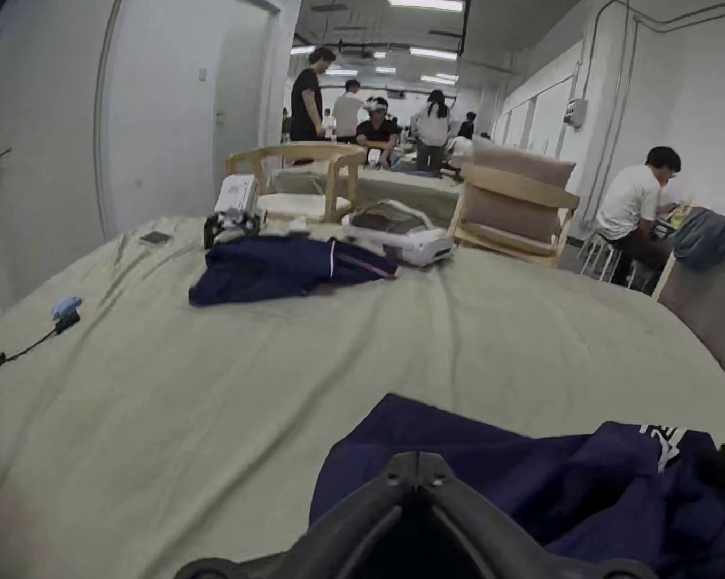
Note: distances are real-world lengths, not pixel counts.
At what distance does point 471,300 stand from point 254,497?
1.633 ft

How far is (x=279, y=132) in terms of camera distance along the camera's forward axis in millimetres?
3333

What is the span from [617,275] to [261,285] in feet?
8.036

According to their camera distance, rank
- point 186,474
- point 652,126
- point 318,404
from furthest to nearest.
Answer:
point 652,126 > point 318,404 > point 186,474

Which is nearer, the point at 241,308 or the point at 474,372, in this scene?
the point at 474,372

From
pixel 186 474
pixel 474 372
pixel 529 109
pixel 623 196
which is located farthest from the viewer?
pixel 529 109

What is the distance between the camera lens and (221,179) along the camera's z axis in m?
2.649

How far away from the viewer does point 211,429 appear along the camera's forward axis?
280mm

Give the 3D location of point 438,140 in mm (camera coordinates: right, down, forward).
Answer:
(919, -2005, 3657)

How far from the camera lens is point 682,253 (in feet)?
1.828

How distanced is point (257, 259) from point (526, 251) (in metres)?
1.135

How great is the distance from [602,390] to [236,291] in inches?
24.80

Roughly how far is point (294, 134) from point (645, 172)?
9.830 ft

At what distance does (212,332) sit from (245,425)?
0.639ft

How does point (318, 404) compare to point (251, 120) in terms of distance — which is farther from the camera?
point (251, 120)

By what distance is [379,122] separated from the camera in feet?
9.872

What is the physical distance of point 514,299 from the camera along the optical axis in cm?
59.0

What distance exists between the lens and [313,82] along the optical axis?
2.585 m

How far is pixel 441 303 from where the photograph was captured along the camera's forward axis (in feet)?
1.782

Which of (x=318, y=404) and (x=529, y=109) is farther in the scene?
(x=529, y=109)

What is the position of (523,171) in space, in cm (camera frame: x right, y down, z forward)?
(59.2, -47.6, 100.7)

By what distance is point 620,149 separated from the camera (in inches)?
92.14

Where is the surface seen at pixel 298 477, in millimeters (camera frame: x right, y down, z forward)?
(-66, 168, 241)
